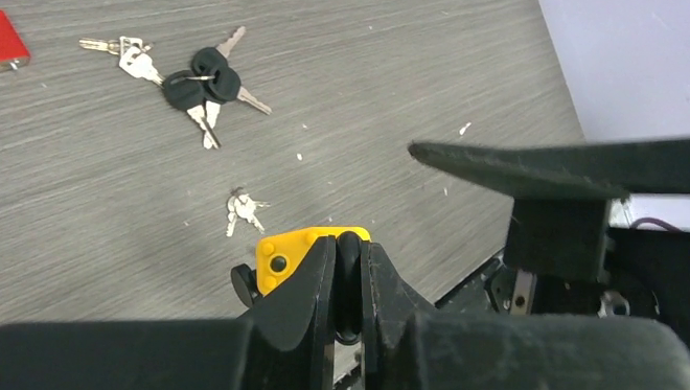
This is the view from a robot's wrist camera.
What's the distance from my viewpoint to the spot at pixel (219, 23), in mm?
373 mm
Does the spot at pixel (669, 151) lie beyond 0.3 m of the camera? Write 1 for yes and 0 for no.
0
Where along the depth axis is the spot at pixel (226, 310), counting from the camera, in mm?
344 mm
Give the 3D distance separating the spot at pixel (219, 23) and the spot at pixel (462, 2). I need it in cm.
34 cm
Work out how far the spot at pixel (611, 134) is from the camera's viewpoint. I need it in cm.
73 cm
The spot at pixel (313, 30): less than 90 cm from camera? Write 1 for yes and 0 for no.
1
